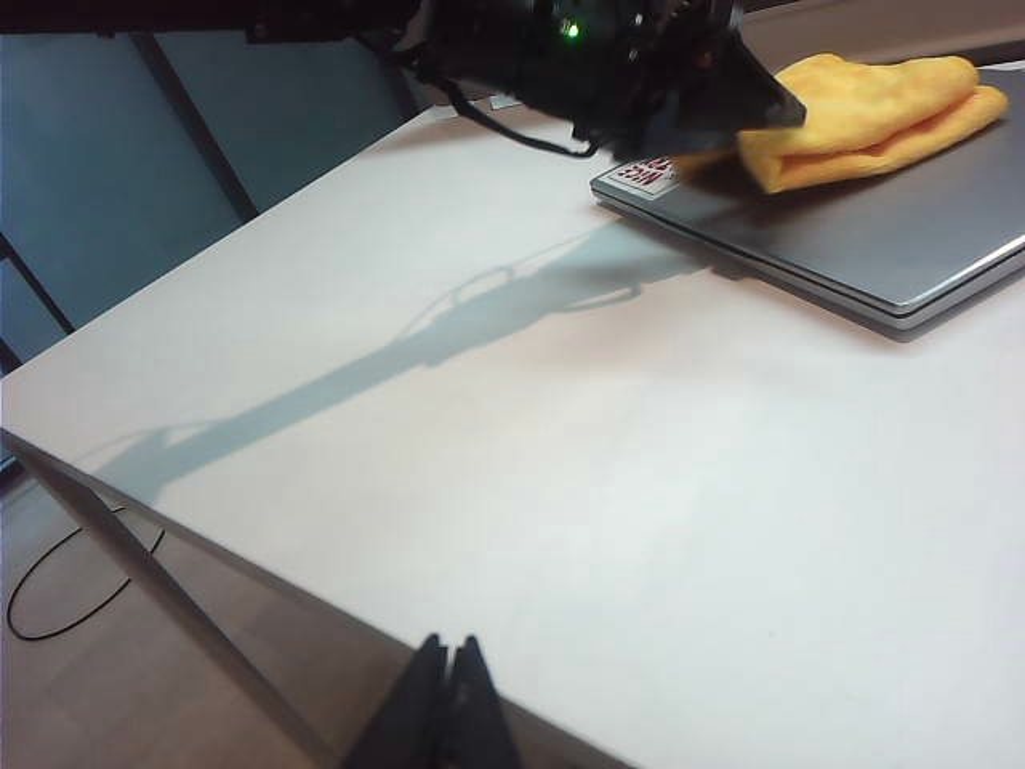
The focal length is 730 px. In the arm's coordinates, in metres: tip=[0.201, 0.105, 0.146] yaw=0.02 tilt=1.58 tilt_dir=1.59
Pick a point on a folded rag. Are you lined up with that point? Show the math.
Folded rag: at (873, 100)
Going straight down, the gripper lands: below the picture
Gap right in the picture ≈ 0.195 m
Gap up in the picture ≈ 0.395 m
Picture right, in the arm's axes = (cos(yaw), sin(yaw)) = (cos(0.02), sin(0.02)) = (1.000, 0.020)
Picture up, in the arm's axes = (-sin(yaw), cos(yaw)) = (-0.020, 1.000)
Move = gap right * picture right + gap up * picture up = 0.195 * (1.000, 0.020) + 0.395 * (-0.020, 1.000) = (0.187, 0.399) m
Goal = tip + move = (0.201, 0.105) + (0.187, 0.399) = (0.388, 0.504) m
Length of the move = sqrt(0.187^2 + 0.399^2) = 0.441 m
Lined up (within 0.02 m)? 0.441 >= 0.02, so no
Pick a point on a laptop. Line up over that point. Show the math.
Laptop: at (897, 233)
Going straight down, the gripper lands: below the picture
Gap right in the picture ≈ 0.163 m
Gap up in the picture ≈ 0.286 m
Picture right, in the arm's axes = (cos(yaw), sin(yaw)) = (cos(0.02), sin(0.02)) = (1.000, 0.020)
Picture up, in the arm's axes = (-sin(yaw), cos(yaw)) = (-0.020, 1.000)
Move = gap right * picture right + gap up * picture up = 0.163 * (1.000, 0.020) + 0.286 * (-0.020, 1.000) = (0.157, 0.289) m
Goal = tip + move = (0.201, 0.105) + (0.157, 0.289) = (0.358, 0.394) m
Length of the move = sqrt(0.157^2 + 0.289^2) = 0.329 m
Lined up before the move (within 0.02 m)? 0.329 >= 0.02, so no
